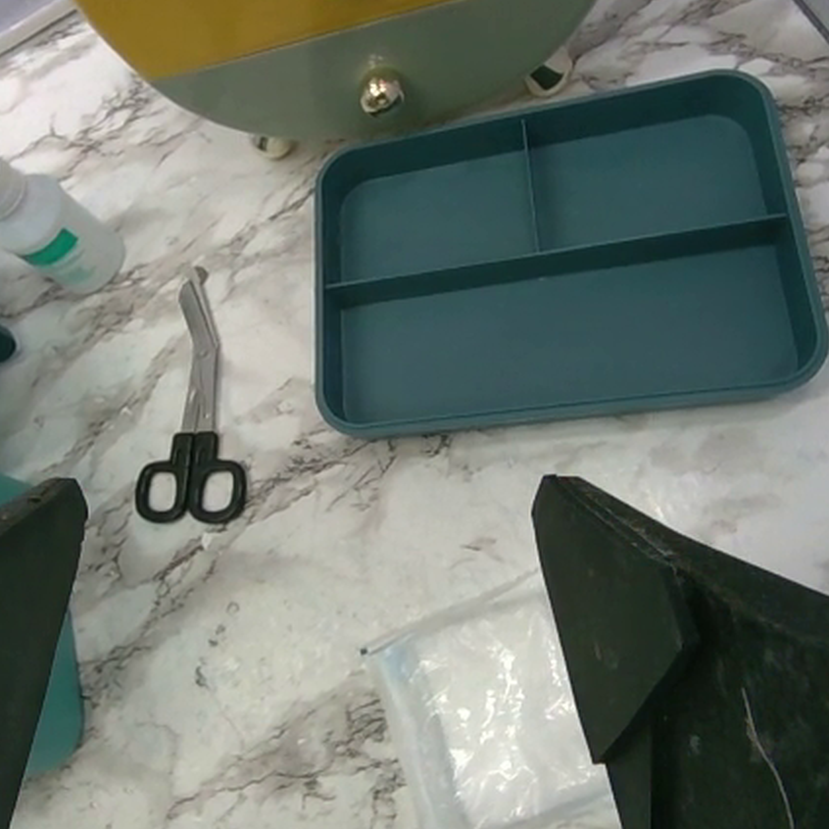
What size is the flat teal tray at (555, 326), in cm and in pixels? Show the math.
Physical size ≈ 21.7 cm
Opposite edges: (316, 318), (802, 221)
Apparent size = √((802 − 316)² + (318 − 221)²) = 496 px
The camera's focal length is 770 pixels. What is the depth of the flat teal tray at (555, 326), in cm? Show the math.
Depth = focal length × physical size ÷ apparent size = 770 × 21.7 ÷ 496 = 33.7 cm
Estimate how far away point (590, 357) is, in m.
0.36
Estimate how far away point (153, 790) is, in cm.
36.0
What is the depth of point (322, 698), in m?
0.35
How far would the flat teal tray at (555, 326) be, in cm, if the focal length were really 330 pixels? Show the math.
Depth = focal length × physical size ÷ apparent size = 330 × 21.7 ÷ 496 = 14.4 cm
